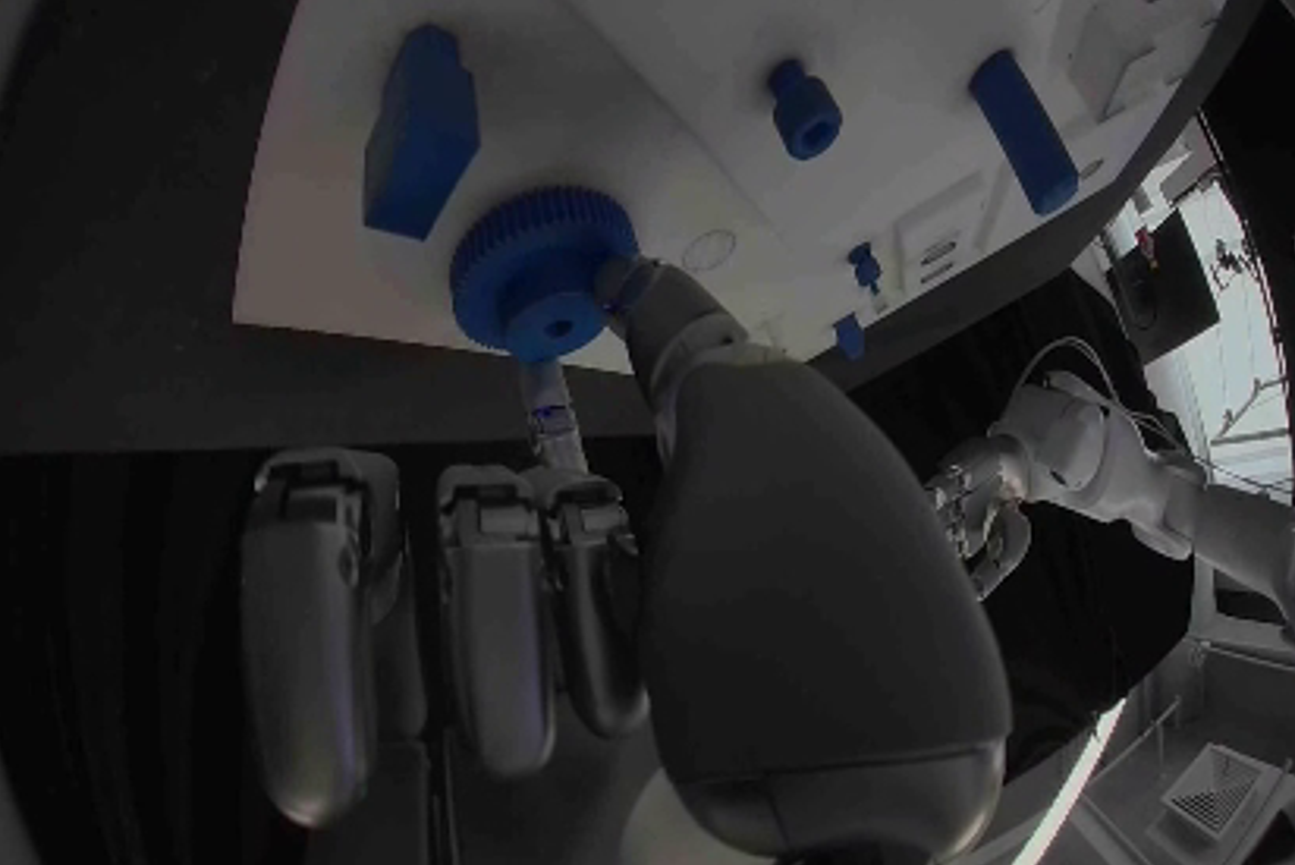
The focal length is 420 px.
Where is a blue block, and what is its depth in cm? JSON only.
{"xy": [419, 133], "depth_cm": 4.9}
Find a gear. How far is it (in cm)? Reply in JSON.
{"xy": [542, 272], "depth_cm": 11.0}
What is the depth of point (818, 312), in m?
0.269
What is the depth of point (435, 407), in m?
0.197
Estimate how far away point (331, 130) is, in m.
0.062
